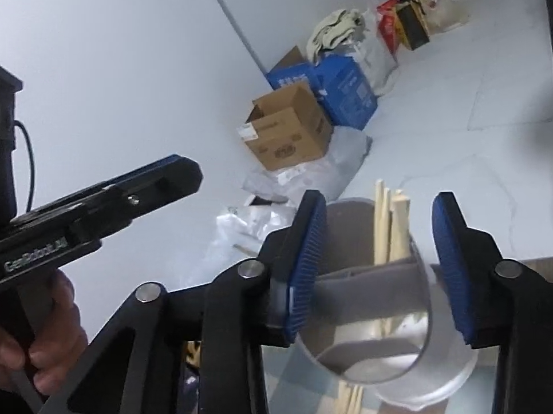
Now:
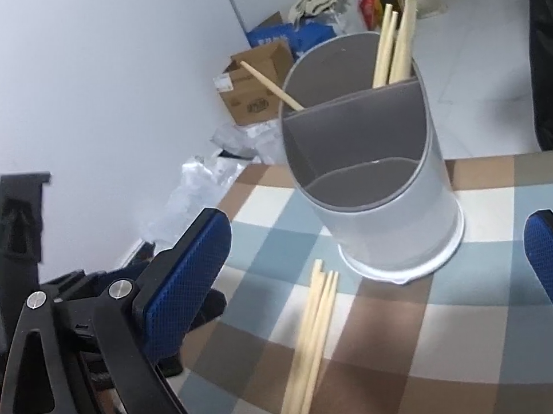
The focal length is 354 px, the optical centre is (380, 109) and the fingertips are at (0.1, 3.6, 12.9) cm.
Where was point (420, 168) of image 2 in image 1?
[423, 351]
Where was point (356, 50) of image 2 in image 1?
[352, 214]
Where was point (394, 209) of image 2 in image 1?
[400, 380]
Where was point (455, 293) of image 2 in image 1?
out of view
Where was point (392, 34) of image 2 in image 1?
[387, 211]
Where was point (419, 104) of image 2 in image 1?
[418, 283]
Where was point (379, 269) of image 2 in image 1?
[395, 401]
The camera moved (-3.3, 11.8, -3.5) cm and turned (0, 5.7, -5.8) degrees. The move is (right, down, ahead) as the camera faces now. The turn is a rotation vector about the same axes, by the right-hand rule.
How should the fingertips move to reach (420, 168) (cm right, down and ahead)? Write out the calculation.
Same point in image 1: (423, 351)
Lens distortion: too large to triangulate
Depth by eye: about 21.7 cm
Right of the camera = (x - centre x) * depth / focal length = (420 - 380) * 21.7 / 354 = 2.5 cm
Down from the camera = (y - centre y) * depth / focal length = (168 - 109) * 21.7 / 354 = 3.6 cm
From the fingertips = (right, down, depth) - fingertips = (2.5, 3.6, 21.7) - (0.1, 3.6, 12.9) = (2.4, 0.0, 8.8) cm
Between the fingers? no
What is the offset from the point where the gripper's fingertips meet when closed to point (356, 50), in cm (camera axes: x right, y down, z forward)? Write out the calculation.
Same point in image 1: (352, 214)
Lens distortion: small
Without the rotation = (352, 214) rotated by (0, -5.7, 5.8) degrees = (306, 210)
Disparity in y = 210 - 50 = 160 px
Pixels from centre = 210 - 109 = 101 px
Depth = (focal length * move down - pixels from centre * move ahead) / disparity = (354 * 11.8 - 101 * (-3.5)) / 160 = (4177.2 - (-353.5)) / 160 = 4530.7 / 160 = 28.3 cm
Right of the camera = (x - centre x) * depth / focal length = (356 - 380) * 28.3 / 354 = -1.9 cm
Down from the camera = (y - centre y) * depth / focal length = (50 - 109) * 28.3 / 354 = -4.7 cm
From the fingertips = (right, down, depth) - fingertips = (-1.9, -4.7, 28.3) - (0.1, 3.6, 12.9) = (-2.0, -8.3, 15.4) cm
Between the fingers? no
